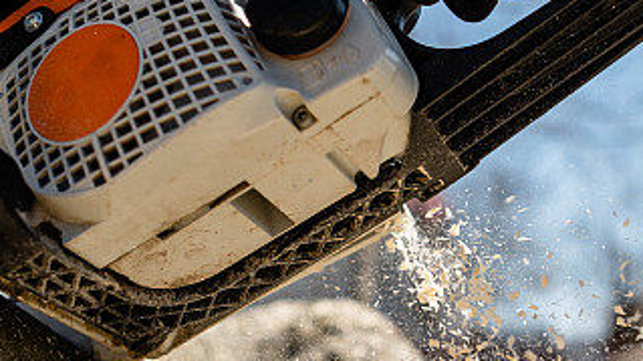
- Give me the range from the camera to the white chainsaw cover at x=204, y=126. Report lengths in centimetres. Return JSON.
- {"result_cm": 47.2}
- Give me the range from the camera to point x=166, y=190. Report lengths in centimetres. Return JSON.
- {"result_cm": 48.1}
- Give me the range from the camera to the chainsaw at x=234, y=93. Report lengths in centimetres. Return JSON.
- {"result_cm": 47.3}
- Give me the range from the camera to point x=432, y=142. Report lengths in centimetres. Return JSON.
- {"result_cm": 54.0}
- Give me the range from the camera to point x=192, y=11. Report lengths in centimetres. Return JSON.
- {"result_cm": 49.5}
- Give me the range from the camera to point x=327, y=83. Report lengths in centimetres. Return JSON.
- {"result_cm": 48.8}
